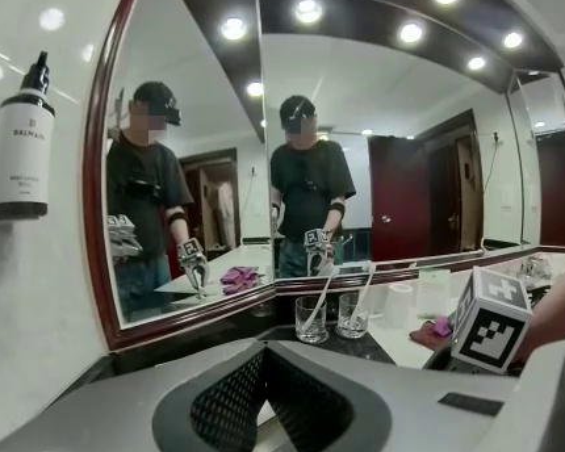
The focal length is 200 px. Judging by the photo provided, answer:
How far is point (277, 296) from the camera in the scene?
19.59 inches

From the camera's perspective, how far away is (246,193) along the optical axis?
7.407ft

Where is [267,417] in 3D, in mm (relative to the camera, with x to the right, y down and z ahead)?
(-15, 267, 207)

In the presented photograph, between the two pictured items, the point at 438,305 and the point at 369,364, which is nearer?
the point at 369,364

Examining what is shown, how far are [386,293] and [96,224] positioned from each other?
665 millimetres

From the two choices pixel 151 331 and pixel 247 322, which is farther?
pixel 247 322

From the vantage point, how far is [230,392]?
66 millimetres

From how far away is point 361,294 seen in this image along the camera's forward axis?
48.5cm

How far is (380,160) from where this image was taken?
1982 mm

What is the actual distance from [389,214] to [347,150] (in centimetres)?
82.3

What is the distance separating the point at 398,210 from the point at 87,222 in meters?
2.32

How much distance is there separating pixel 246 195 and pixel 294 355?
2.25 metres

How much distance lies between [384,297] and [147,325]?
0.57m

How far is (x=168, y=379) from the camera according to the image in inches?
2.26

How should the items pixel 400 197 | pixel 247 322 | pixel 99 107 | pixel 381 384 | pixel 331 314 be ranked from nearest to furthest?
pixel 381 384 < pixel 99 107 < pixel 247 322 < pixel 331 314 < pixel 400 197

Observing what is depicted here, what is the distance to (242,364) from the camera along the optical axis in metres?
0.08

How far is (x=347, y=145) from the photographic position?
82.48 inches

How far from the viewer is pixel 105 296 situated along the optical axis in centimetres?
22.5

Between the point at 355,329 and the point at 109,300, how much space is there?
520 mm

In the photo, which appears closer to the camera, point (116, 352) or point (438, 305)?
point (116, 352)

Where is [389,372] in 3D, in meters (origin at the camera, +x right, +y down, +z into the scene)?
(0.044, 0.058, 0.063)

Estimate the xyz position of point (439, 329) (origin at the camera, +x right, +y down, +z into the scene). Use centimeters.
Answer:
(37.3, 23.2, 36.8)

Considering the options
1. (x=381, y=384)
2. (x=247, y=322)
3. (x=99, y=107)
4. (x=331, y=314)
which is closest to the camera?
(x=381, y=384)
